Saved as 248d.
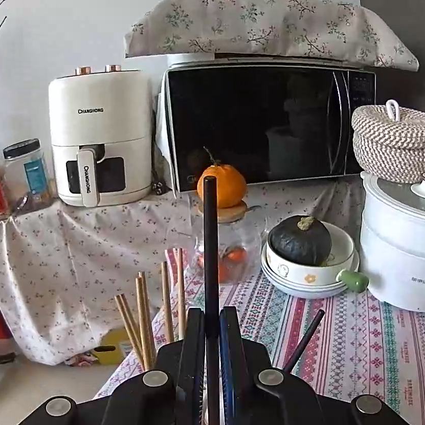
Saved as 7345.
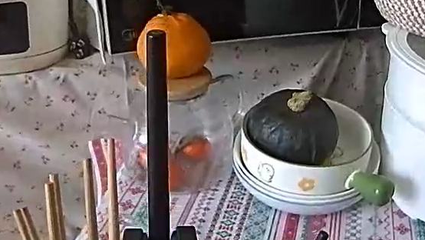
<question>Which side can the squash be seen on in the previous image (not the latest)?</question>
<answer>right</answer>
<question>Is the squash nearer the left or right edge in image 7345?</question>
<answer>right</answer>
